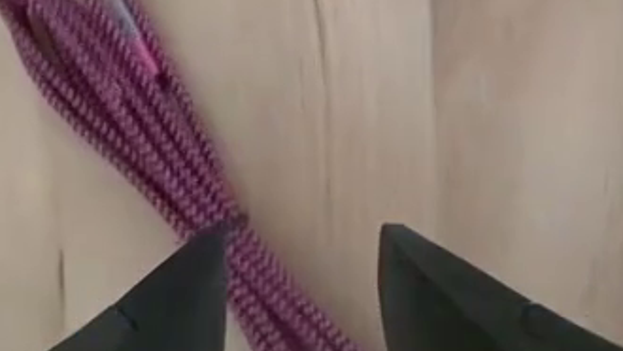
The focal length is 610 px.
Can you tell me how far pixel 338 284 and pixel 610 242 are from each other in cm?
6.3

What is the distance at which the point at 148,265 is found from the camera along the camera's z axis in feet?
0.506

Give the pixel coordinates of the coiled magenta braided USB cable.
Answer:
(168, 127)

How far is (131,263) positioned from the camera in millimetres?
154

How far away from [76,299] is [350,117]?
0.085m

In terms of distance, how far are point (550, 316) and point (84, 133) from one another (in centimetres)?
11.2

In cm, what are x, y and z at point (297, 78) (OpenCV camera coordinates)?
(-0.4, -2.4, 14.9)

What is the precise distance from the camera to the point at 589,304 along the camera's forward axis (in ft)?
0.488

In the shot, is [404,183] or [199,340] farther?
[404,183]

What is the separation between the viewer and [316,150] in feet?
0.491

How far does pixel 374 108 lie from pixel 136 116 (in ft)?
0.187

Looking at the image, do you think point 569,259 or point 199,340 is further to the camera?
point 569,259

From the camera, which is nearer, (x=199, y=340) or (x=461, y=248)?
(x=199, y=340)

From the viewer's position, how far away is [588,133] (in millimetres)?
146

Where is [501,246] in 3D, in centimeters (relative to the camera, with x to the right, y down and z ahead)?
(4.4, 1.6, 14.9)

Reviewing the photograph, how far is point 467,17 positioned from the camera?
14.6cm

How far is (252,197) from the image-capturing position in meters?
0.151

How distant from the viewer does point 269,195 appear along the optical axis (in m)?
0.151
